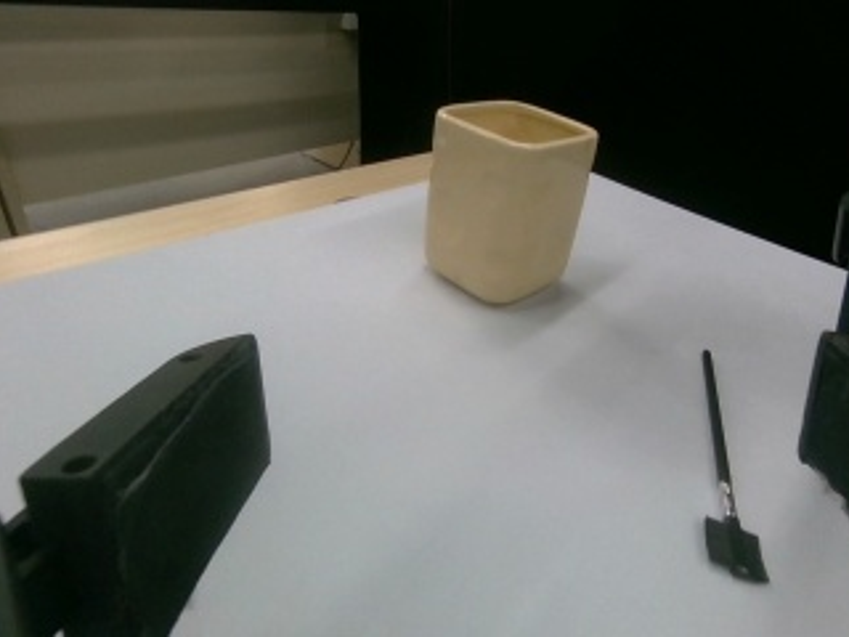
- the cream square cup measured width: 0.098 m
- the cream square cup length estimate: 0.140 m
- the cream square cup camera distance: 0.331 m
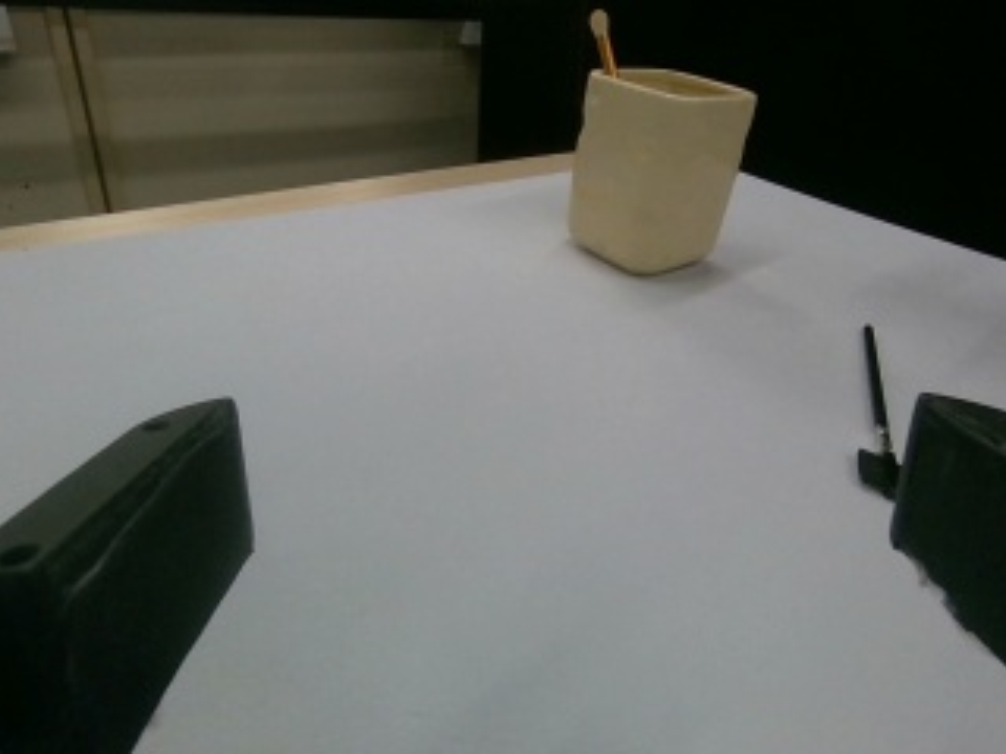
- the cream cup measured width: 0.098 m
- the cream cup camera distance: 0.391 m
